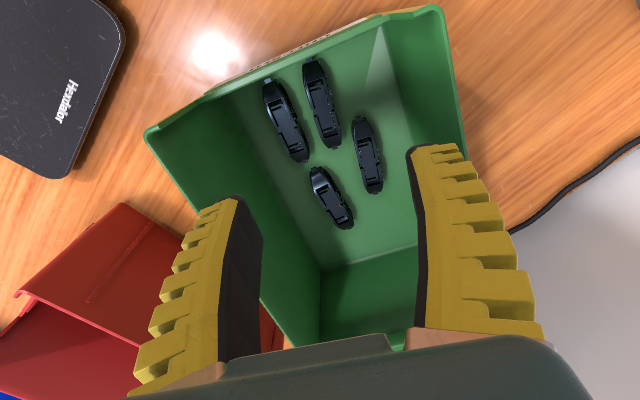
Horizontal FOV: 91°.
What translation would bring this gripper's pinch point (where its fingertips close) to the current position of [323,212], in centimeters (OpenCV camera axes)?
(0.0, 1.2, 18.3)

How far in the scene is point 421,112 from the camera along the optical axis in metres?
0.216

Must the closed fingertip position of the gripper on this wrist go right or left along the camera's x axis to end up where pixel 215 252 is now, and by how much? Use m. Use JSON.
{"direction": "left", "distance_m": 0.039}

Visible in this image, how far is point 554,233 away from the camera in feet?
1.072

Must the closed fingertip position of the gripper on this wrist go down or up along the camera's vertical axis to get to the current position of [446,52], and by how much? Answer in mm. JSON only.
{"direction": "up", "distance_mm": 65}

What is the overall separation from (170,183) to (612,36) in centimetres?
39.6

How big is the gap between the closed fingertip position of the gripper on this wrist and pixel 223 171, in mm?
109

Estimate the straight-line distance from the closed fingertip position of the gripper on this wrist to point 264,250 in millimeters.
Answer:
118

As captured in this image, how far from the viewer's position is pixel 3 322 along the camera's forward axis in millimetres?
422

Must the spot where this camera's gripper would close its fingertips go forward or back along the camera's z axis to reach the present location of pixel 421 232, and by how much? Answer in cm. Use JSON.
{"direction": "back", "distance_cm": 5.4}

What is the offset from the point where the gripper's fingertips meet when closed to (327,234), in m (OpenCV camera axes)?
(0.004, 0.036, 0.197)

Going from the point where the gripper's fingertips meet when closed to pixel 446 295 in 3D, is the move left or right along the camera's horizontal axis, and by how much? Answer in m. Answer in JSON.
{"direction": "right", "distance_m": 0.022}

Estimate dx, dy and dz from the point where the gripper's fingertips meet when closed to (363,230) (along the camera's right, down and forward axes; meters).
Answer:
(0.043, 0.031, 0.194)

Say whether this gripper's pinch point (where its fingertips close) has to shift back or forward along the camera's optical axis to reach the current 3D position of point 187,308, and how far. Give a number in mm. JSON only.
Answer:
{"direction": "back", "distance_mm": 55}

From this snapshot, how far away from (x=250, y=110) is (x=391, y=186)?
5.88 inches

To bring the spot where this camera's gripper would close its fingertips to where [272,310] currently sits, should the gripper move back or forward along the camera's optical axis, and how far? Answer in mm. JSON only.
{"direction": "forward", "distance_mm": 84}

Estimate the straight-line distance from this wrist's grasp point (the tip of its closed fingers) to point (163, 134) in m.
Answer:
0.100

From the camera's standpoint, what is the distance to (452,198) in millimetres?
91

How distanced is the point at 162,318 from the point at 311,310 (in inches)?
9.00

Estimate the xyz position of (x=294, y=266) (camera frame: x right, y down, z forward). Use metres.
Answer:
(-0.024, 0.062, 0.292)
